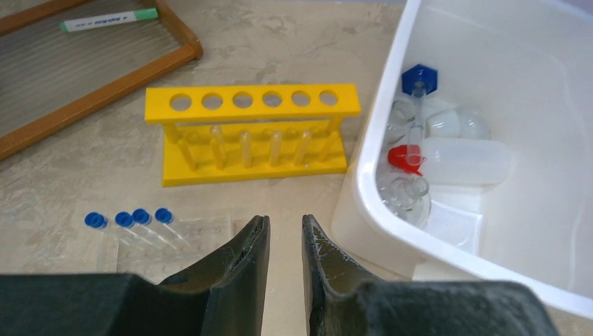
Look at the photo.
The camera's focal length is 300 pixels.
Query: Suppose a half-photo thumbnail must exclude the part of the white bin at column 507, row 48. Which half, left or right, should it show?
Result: left
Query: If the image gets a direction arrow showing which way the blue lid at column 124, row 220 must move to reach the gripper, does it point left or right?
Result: right
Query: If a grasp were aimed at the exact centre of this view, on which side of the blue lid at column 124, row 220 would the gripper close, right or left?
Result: right
